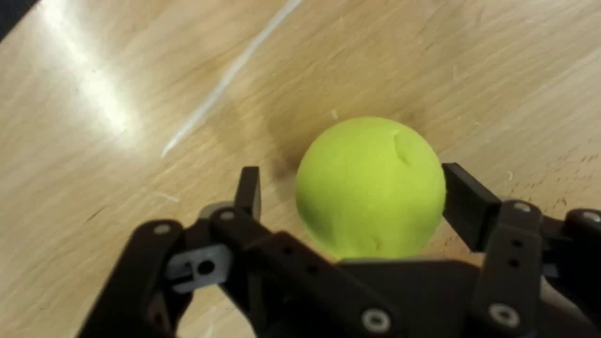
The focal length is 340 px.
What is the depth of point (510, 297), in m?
0.071
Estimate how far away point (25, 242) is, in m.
0.176
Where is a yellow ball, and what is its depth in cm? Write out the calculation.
Pixel: (370, 187)
Edges: (295, 188), (446, 187)
Size in pixels = √((446 - 295)² + (188 - 187)²) = 151 px
True size ≈ 5.9 cm
Depth = focal length × true size / size in pixels = 340 × 5.9 / 151 = 13.3 cm
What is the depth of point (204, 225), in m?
0.114
